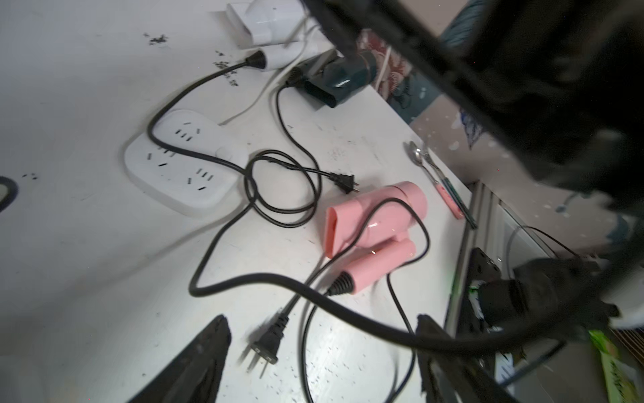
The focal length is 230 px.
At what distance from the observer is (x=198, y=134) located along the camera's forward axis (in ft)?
0.832

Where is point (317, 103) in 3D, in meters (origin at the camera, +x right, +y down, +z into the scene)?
(-0.006, -0.159, 0.412)

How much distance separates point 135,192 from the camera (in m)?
0.229

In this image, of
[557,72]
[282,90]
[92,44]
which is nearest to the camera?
[557,72]

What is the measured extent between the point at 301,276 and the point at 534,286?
0.300 m

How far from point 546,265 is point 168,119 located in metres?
0.486

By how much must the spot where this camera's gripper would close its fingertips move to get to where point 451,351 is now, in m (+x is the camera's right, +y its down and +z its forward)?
(0.042, -0.004, -0.023)

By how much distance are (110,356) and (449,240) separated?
1.562ft

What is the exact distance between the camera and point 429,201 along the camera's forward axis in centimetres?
44.3

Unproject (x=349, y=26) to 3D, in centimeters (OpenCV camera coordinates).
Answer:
(0.9, -4.9, 6.9)

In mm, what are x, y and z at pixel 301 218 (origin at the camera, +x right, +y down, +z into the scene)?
(-26, 27, 304)

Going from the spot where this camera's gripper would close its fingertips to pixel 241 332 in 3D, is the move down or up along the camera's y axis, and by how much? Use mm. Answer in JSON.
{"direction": "down", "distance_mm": 74}

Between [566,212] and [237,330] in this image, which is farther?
[566,212]

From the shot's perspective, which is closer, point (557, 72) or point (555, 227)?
point (557, 72)

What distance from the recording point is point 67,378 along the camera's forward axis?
164mm

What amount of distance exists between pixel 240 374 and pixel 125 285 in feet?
0.415

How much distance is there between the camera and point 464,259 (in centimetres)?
41.4

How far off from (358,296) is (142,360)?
224 millimetres

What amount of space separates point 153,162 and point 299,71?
0.865 ft

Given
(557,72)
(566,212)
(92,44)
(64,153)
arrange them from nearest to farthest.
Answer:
(557,72)
(64,153)
(92,44)
(566,212)

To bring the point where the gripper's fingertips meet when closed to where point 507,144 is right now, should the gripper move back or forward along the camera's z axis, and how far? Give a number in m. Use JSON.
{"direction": "back", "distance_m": 0.025}

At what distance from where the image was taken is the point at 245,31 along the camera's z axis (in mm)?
359

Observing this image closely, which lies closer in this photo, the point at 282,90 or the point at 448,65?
the point at 448,65

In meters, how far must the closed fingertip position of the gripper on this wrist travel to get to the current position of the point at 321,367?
0.190

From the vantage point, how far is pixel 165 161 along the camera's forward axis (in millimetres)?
226

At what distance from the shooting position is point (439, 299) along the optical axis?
0.354 meters

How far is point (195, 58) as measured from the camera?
1.089ft
